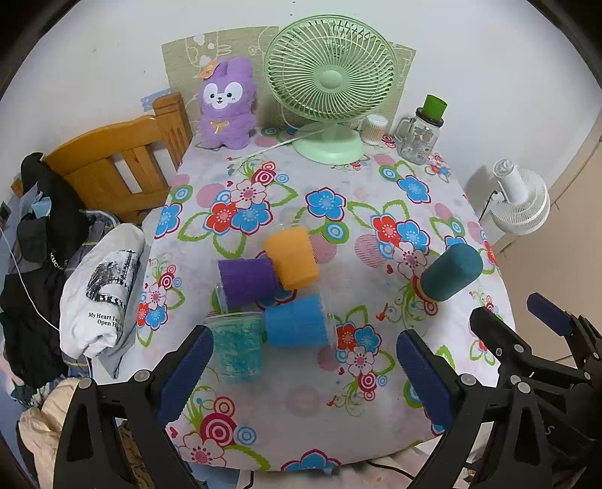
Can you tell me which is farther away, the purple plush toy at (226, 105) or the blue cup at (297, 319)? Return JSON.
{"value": "purple plush toy"}

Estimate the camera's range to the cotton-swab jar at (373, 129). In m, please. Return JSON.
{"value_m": 0.490}

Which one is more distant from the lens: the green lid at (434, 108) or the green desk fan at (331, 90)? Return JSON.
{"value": "green lid"}

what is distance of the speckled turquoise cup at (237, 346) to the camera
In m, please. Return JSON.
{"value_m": 0.238}

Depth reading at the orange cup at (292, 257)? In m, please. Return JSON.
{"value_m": 0.299}

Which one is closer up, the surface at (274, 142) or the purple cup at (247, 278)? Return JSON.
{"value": "purple cup at (247, 278)"}

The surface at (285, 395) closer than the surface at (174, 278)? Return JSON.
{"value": true}

